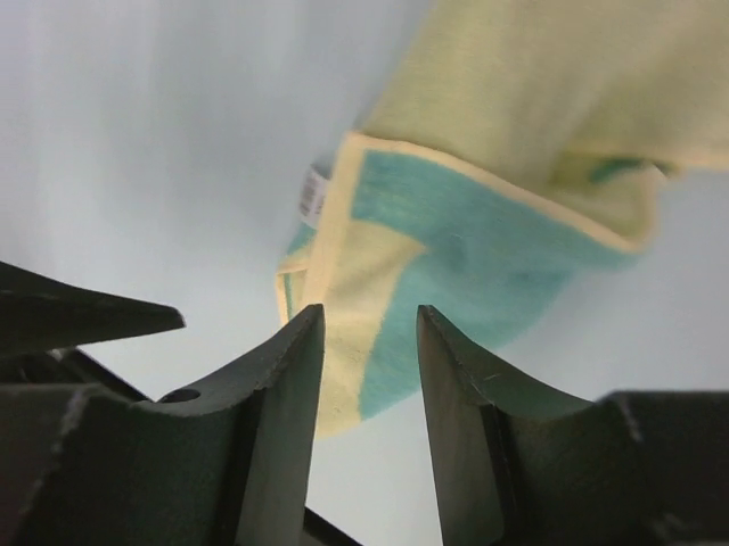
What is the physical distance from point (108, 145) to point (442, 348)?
0.34 meters

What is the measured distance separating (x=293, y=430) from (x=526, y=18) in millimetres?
202

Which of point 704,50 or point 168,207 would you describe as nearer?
point 704,50

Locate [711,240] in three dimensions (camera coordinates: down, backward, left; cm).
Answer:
(-1.6, -19.1, -14.8)

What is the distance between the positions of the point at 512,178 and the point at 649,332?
0.10 metres

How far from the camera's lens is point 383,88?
0.24m

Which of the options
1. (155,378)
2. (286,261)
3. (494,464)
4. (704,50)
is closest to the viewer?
(494,464)

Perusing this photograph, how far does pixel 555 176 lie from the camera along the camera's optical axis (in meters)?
0.20

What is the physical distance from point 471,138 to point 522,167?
3.0cm

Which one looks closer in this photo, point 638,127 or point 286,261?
point 638,127

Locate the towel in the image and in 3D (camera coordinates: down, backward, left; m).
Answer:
(467, 256), at (-0.010, -0.227, -0.050)

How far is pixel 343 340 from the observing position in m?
0.28

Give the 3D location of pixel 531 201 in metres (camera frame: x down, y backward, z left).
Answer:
(-0.035, -0.206, -0.075)

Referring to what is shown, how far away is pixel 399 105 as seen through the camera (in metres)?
0.24

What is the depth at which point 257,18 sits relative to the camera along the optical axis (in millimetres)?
264

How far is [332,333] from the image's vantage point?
0.28 m

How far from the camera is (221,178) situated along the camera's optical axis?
11.85 inches

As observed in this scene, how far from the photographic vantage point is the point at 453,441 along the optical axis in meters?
0.09
